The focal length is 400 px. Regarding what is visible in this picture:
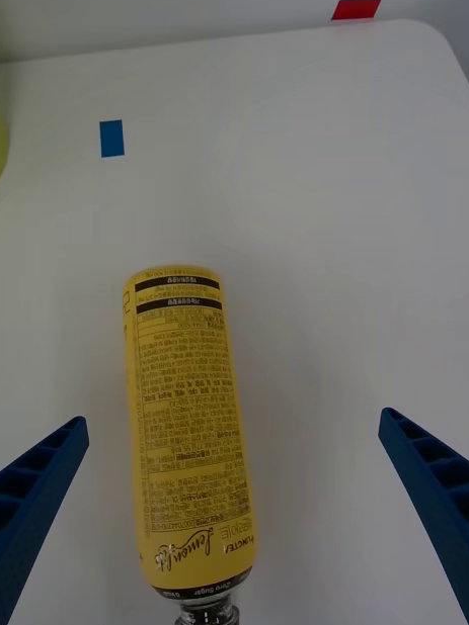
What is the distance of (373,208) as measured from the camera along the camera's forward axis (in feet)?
1.041

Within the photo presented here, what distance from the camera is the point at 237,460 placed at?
20.5 centimetres

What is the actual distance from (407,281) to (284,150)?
147mm

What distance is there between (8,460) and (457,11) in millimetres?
561

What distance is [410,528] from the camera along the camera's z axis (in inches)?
9.62

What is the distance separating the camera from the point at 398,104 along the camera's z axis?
0.353 m

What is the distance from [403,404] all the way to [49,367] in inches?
9.46

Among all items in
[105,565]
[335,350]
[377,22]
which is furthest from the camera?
[377,22]

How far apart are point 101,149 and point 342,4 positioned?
0.868ft

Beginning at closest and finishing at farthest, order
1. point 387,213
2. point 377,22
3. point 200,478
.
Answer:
point 200,478
point 387,213
point 377,22

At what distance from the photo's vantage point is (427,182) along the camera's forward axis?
1.077ft

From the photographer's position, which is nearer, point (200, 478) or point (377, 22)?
point (200, 478)

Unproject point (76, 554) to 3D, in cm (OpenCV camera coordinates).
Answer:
(-9.3, 14.3, 23.2)

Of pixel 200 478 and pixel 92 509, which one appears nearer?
pixel 200 478

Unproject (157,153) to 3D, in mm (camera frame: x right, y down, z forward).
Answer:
(-63, -131, 325)

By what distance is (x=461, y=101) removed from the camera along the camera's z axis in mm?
359

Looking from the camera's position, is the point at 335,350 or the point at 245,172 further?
the point at 245,172

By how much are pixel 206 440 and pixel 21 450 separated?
13.3 cm

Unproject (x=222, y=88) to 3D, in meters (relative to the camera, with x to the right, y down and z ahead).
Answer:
(-0.011, -0.199, 0.349)

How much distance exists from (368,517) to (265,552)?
67 mm

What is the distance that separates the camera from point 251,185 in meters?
0.319

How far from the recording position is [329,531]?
9.52 inches

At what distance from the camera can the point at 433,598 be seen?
23.3 cm
